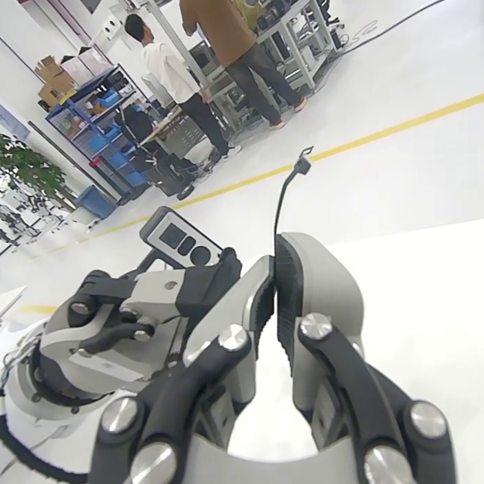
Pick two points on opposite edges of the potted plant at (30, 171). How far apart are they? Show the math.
Real size ≈ 53.4 cm
Edge pixels: (23, 184), (41, 154)
Size in the image = √((41 - 23)² + (184 - 154)²) = 35 px
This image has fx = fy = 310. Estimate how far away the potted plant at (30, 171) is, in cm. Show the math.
Depth = focal length × real size / size in the image = 310 × 53.4 / 35 = 473.0 cm
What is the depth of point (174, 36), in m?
3.82
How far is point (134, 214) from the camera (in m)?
4.30
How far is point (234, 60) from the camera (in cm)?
295.5
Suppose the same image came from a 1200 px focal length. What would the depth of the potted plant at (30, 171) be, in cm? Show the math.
Depth = focal length × real size / size in the image = 1200 × 53.4 / 35 = 1830.9 cm
